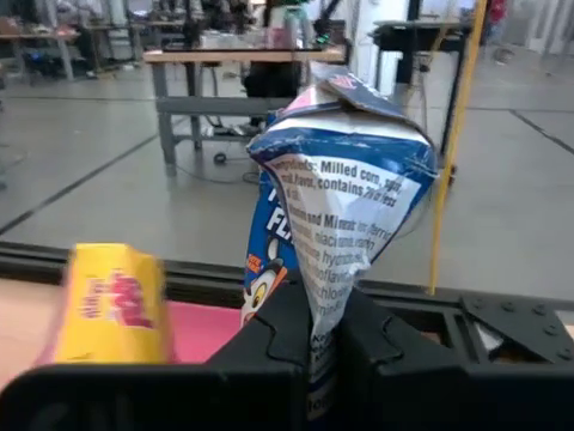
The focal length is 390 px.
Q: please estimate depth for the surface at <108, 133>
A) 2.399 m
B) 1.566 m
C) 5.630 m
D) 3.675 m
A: D
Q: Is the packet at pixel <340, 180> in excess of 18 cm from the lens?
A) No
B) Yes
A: A
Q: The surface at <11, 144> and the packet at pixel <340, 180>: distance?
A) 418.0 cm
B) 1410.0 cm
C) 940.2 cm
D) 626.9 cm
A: A
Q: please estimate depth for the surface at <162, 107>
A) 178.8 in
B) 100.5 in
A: B
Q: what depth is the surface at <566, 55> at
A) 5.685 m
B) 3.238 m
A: A
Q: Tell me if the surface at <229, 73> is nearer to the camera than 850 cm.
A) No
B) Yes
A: B
